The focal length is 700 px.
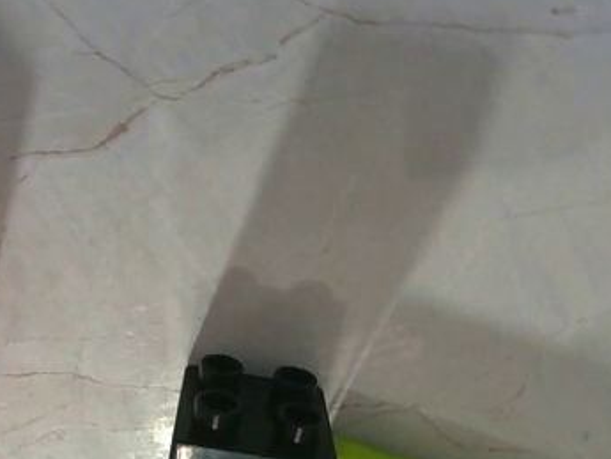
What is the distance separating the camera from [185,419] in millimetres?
130

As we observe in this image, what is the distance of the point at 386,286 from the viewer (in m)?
0.153

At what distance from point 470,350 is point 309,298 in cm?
3.8

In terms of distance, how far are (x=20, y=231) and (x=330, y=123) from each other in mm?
69

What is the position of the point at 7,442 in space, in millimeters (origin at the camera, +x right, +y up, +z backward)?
(-72, -51, -156)

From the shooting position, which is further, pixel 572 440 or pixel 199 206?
pixel 572 440

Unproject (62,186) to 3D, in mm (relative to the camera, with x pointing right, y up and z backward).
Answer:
(-51, 9, -141)

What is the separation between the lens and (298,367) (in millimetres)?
156

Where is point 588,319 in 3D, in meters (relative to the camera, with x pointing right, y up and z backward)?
(0.060, -0.020, -0.158)

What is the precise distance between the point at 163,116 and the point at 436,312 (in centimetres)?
7.1

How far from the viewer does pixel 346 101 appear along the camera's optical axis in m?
0.142

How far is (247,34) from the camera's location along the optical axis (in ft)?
0.450

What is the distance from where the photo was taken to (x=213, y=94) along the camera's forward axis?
0.140 meters

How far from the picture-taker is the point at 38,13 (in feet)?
0.435

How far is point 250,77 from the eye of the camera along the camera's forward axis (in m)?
0.139

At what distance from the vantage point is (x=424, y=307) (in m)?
0.154

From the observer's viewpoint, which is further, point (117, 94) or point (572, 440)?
point (572, 440)

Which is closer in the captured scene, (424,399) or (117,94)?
(117,94)

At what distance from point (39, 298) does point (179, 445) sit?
49 mm

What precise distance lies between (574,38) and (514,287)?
0.050 metres

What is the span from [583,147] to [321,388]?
0.237ft
